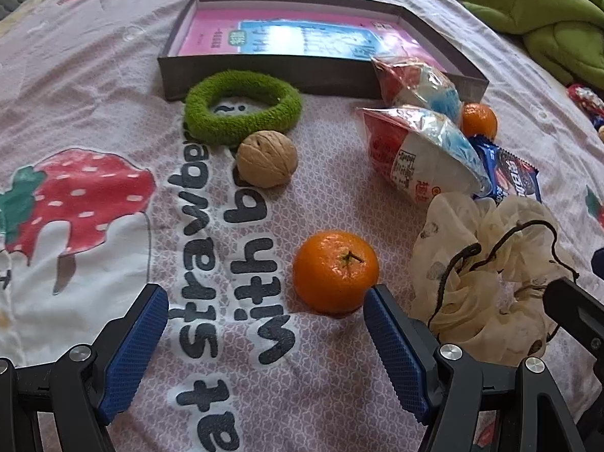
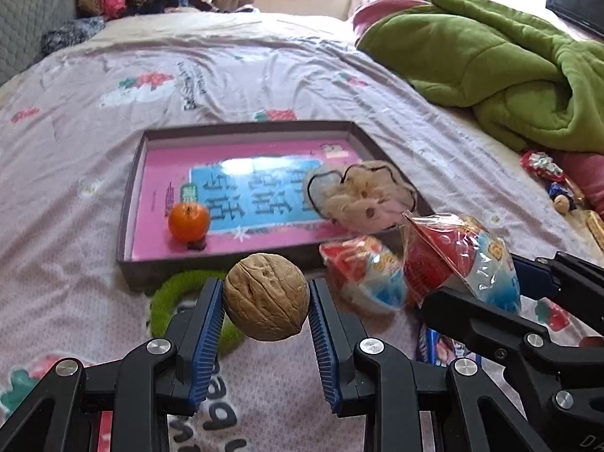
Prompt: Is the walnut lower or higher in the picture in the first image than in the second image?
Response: higher

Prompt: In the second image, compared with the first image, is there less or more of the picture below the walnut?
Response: less

